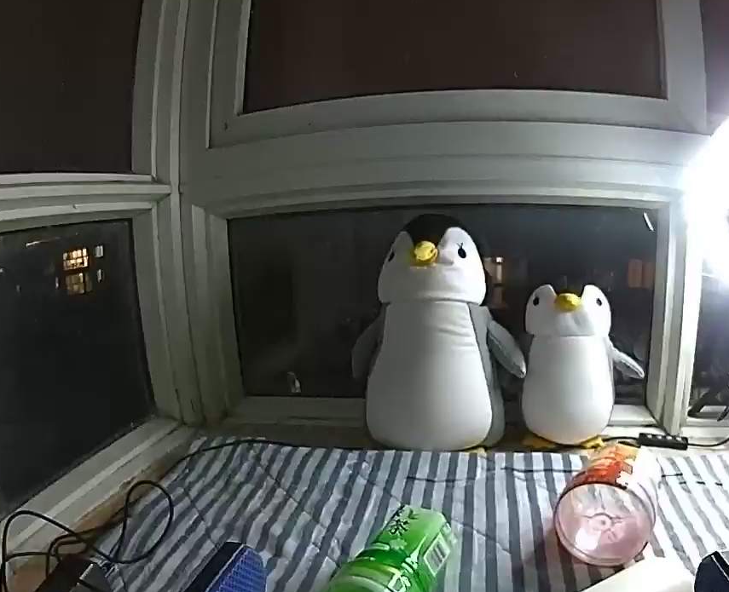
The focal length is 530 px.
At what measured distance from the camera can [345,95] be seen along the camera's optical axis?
2.347ft

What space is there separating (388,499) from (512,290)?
349mm

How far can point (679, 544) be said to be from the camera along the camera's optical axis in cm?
36.8

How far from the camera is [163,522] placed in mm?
495

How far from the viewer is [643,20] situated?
1.909 feet

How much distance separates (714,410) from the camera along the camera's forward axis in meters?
0.620

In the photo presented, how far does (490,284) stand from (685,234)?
0.917 feet

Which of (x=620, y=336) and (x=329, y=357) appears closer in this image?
(x=620, y=336)

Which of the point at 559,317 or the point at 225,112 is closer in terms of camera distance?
the point at 559,317

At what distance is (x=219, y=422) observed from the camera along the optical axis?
0.816 m

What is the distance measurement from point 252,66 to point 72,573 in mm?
700

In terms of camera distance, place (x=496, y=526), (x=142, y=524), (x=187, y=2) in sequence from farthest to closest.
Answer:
(x=187, y=2), (x=142, y=524), (x=496, y=526)

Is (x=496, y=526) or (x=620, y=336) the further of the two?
(x=620, y=336)

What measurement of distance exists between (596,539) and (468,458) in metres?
0.225

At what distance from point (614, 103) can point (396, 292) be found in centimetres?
37.3

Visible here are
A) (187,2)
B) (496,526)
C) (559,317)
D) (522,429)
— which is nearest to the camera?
(496,526)

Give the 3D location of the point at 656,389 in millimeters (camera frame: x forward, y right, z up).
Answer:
(656, 414, -125)

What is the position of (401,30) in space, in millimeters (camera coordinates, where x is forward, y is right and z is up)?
(681, 32, 381)

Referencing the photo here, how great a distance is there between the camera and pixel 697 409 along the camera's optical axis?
0.637 meters

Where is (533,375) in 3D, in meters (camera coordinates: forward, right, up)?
(0.621, 0.209, -0.097)

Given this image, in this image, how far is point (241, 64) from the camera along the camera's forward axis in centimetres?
74.1

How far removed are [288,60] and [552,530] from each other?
0.713 metres

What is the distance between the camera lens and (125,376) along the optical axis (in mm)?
745
